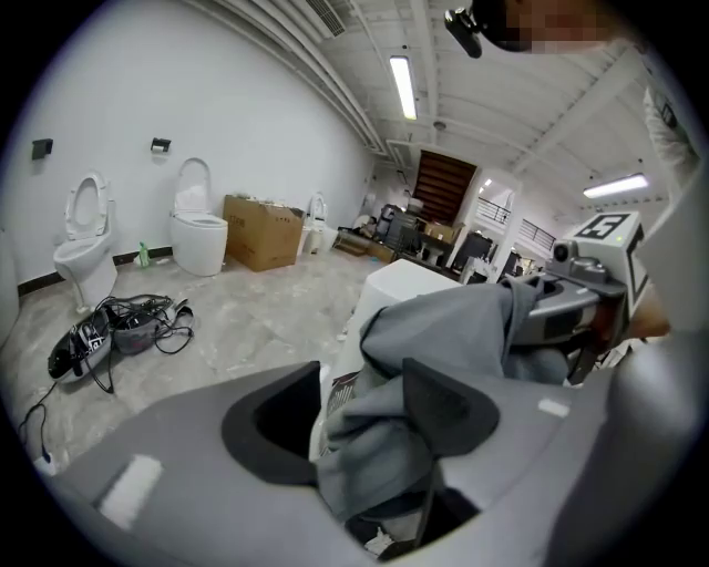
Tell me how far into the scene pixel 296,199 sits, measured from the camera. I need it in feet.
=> 7.9
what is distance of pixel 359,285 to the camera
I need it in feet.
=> 6.5
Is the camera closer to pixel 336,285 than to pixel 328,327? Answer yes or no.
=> no
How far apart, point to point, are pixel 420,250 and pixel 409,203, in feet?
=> 4.0
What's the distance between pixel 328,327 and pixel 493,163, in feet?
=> 12.8
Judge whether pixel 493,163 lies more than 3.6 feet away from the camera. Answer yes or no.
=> yes
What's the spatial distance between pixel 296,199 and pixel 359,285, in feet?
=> 5.7
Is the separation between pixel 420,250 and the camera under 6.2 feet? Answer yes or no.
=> no
